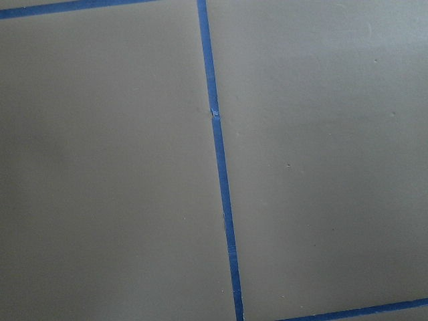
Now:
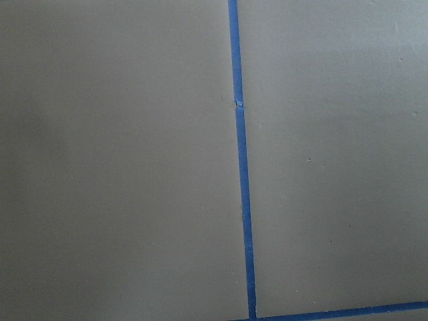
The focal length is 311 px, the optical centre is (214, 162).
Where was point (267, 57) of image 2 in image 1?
[241, 66]
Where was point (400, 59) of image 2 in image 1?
[375, 60]
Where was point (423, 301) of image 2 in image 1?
[411, 300]
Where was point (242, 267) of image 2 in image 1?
[227, 276]
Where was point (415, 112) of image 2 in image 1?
[393, 112]
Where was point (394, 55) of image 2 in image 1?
[368, 57]
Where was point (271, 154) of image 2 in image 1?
[250, 161]
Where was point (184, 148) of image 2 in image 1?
[163, 160]
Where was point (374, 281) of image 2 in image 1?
[360, 283]
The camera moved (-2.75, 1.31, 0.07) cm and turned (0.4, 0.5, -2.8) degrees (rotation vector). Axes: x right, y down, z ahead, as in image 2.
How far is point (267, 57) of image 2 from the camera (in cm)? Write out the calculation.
In image 1: (241, 66)
Lens distortion: small
Without the rotation = (241, 66) rotated by (-0.4, -0.5, 2.8) degrees = (243, 70)
Disparity in x = 243 − 267 = -24 px
Pixels from centre = 243 − 214 = 29 px
Depth = (focal length × move right − pixels from centre × move ahead) / disparity = (311 × (-2.75) − 29 × 0.07) / (-24) = (-855.25 − 2.03) / (-24) = -857.28 / (-24) = 35.7 cm
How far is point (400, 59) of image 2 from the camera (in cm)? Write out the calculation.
In image 1: (375, 60)
Lens distortion: small
Without the rotation = (375, 60) rotated by (-0.4, -0.5, 2.8) degrees = (376, 71)
Disparity in x = 376 − 400 = -24 px
Pixels from centre = 376 − 214 = 162 px
Depth = (focal length × move right − pixels from centre × move ahead) / disparity = (311 × (-2.75) − 162 × 0.07) / (-24) = (-855.25 − 11.34) / (-24) = -866.59 / (-24) = 36.1 cm
